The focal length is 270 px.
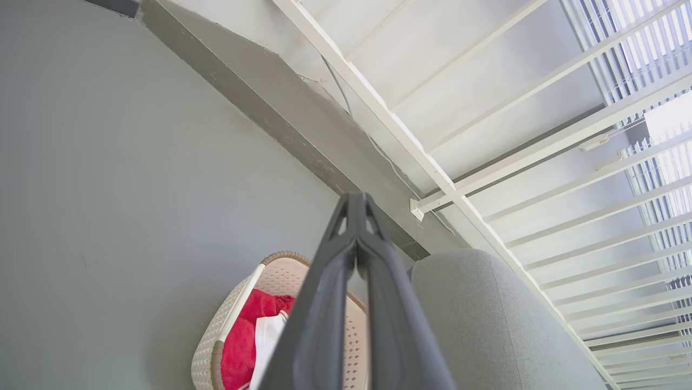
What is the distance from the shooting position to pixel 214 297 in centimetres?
45.6

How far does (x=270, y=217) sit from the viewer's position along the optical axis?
621mm

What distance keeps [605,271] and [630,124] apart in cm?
65.2

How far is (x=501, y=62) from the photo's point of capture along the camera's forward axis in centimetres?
85.6

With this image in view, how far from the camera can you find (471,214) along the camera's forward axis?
3.213 feet

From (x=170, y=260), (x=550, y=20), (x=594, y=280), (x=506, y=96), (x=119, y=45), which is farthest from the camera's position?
(x=594, y=280)

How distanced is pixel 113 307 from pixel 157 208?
6.54 inches

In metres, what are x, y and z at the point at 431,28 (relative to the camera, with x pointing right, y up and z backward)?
(0.283, 0.511, -0.840)

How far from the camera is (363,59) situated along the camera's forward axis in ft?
3.06

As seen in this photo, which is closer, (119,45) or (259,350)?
(259,350)

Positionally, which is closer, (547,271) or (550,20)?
(550,20)

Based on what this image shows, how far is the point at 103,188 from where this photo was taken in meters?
0.41

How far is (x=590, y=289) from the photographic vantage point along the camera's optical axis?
115.3cm

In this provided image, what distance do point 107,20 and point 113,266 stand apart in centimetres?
53.5

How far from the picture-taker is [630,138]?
0.78m

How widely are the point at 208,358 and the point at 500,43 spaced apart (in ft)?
3.50

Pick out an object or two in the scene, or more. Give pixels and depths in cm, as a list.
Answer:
- basket [281, 277]: 47.2 cm

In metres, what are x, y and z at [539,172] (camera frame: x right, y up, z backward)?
(0.780, 0.057, -1.032)
